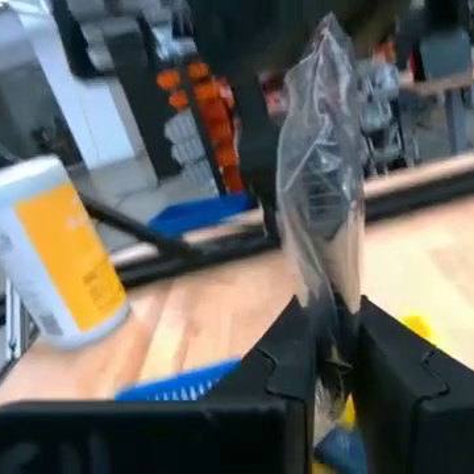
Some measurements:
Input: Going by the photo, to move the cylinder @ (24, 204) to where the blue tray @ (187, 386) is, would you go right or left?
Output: right
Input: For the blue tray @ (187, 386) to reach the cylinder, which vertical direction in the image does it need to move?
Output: up
